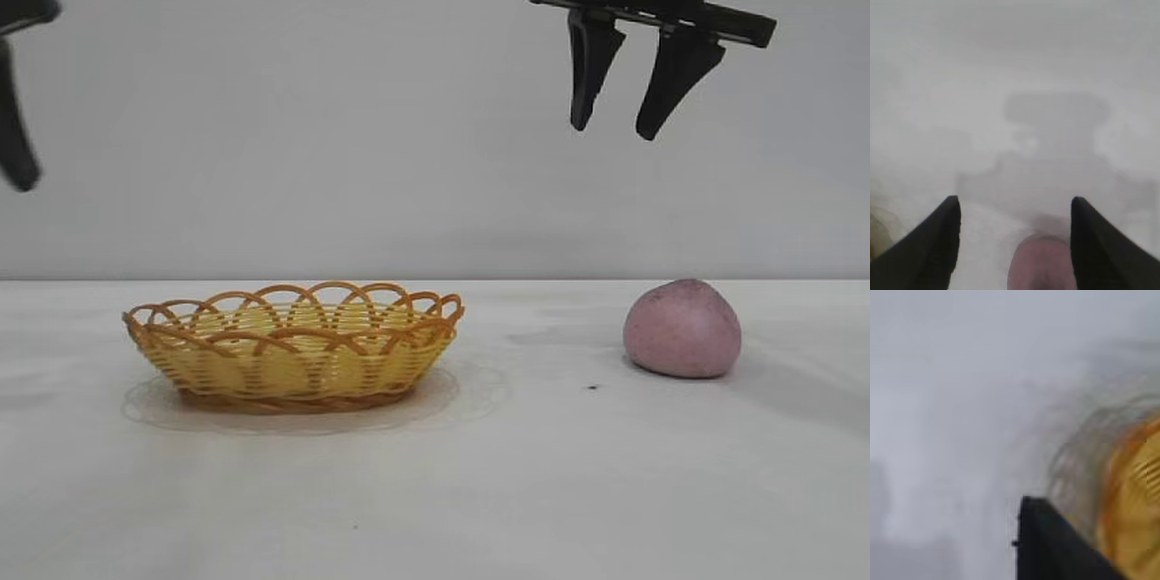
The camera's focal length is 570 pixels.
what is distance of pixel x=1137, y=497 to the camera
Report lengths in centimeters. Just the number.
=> 26.8
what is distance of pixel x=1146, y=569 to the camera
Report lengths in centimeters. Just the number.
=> 26.9
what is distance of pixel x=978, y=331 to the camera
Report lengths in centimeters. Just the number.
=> 25.6
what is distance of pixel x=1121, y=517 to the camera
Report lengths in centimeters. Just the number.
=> 26.5
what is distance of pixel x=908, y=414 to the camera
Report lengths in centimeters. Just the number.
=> 23.6
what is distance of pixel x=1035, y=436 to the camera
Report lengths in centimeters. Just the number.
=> 26.3
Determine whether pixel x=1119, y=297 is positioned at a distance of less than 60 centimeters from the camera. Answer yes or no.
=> yes
